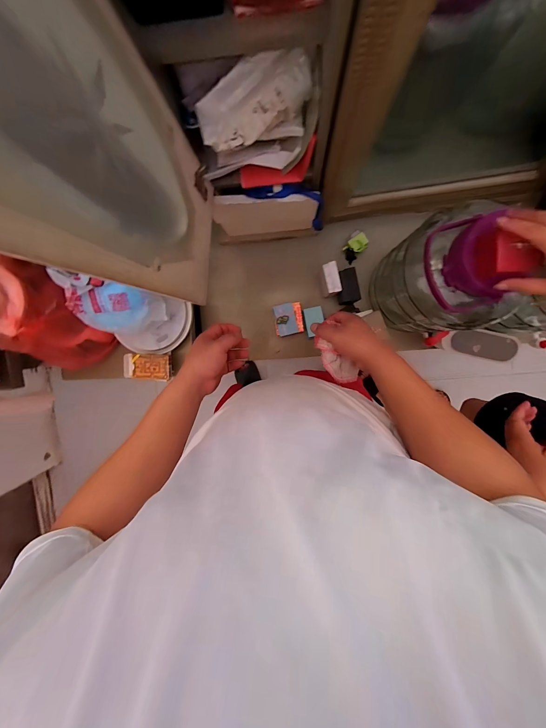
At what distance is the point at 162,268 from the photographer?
0.35 m

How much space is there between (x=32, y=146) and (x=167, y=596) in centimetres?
28.0

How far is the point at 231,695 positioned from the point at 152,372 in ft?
1.97

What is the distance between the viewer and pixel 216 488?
0.745ft

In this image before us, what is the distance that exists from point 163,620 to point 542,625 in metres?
0.19

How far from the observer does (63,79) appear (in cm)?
19.0

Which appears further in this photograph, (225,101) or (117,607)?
(225,101)

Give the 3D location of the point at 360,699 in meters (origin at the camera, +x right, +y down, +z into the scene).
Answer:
(0.036, 0.140, 0.117)

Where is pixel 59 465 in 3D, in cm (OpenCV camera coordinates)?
(-110.0, 52.3, 144.2)

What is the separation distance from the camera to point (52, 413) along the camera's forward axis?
1.29 m

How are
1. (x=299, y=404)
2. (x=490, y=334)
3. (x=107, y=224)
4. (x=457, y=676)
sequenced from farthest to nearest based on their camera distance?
(x=490, y=334)
(x=299, y=404)
(x=107, y=224)
(x=457, y=676)

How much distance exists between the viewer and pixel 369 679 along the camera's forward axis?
0.12m

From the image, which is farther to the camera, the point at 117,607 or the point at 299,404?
the point at 299,404

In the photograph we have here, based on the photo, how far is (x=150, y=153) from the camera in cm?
29.9

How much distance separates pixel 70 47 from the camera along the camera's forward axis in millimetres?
194

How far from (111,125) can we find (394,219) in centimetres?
67.5

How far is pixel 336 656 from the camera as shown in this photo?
12.8 centimetres

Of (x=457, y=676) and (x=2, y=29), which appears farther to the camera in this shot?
(x=2, y=29)

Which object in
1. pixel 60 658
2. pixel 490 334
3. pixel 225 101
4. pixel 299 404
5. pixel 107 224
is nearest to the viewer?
pixel 60 658

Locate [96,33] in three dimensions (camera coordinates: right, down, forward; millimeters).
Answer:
(-135, -253, 214)

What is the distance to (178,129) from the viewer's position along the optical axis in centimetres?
35.6

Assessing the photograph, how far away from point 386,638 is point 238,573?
80mm

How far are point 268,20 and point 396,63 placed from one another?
14.3 cm
